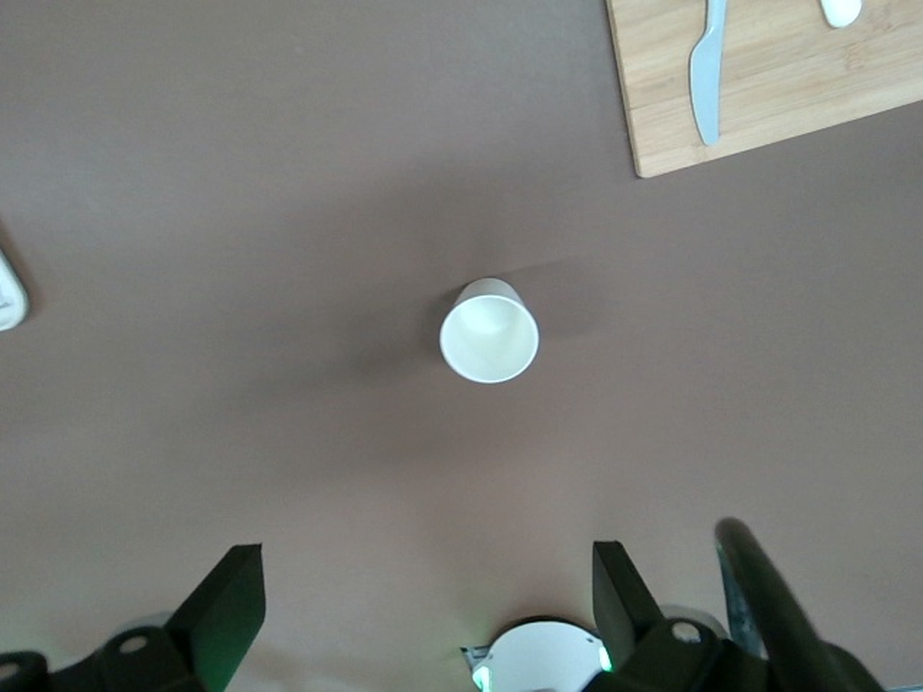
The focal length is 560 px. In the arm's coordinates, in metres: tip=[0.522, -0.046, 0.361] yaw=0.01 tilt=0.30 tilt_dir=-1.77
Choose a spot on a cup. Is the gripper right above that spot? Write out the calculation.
Cup: pixel (488, 335)
Going straight down, the gripper lands at: (473, 252)
Offset right in the picture ≈ 0.014 m
Offset up in the picture ≈ -0.063 m
Picture right, in the arm's axes = (cos(yaw), sin(yaw)) = (cos(0.01), sin(0.01)) = (1.000, 0.010)
Picture up, in the arm's axes = (-sin(yaw), cos(yaw)) = (-0.010, 1.000)
Move = offset right * picture right + offset up * picture up = 0.014 * (1.000, 0.010) + (-0.063) * (-0.010, 1.000) = (0.015, -0.063) m
Target = tip + move = (0.522, -0.046) + (0.015, -0.063) = (0.537, -0.109) m
Length of the move = sqrt(0.015^2 + (-0.063)^2) = 0.065 m
Lined up (within 0.02 m)? 0.065 >= 0.02, so no
